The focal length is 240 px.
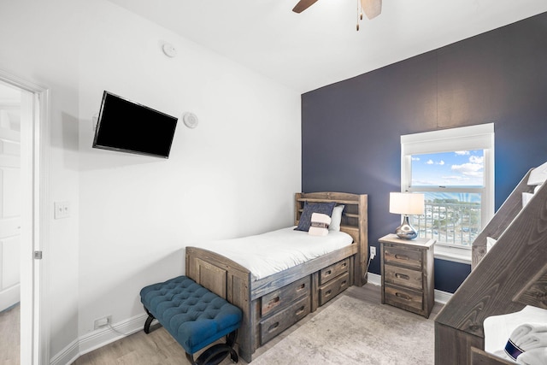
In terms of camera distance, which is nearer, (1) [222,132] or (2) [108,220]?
(2) [108,220]

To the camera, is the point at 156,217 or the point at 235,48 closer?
the point at 156,217

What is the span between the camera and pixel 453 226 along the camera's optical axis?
275cm

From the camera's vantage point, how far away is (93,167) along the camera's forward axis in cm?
199

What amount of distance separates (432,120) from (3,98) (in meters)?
4.81

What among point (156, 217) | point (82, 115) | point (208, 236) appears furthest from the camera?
point (208, 236)

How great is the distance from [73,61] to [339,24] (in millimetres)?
2298

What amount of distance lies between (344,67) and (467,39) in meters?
1.27

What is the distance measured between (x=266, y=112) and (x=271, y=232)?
5.55 ft

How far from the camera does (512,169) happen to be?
2334mm

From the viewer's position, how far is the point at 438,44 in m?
2.70

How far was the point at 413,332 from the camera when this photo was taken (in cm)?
217

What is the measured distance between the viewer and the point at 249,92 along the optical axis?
3.27 meters

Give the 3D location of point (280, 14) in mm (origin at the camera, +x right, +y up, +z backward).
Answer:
(66, 1531, -2223)

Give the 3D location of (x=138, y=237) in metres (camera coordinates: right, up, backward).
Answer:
(-1.23, -0.50, -2.23)

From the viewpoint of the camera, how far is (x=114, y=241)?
2.09 meters

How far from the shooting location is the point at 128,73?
2.19 m

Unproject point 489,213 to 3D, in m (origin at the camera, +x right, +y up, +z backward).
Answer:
(2.18, -0.31, -2.47)

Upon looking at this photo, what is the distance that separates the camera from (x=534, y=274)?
0.68 metres

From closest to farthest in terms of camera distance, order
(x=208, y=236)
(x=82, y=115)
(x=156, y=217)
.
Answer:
(x=82, y=115), (x=156, y=217), (x=208, y=236)

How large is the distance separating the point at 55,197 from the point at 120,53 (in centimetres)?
132

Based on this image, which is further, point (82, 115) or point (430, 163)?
point (430, 163)

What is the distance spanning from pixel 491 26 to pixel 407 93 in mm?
891
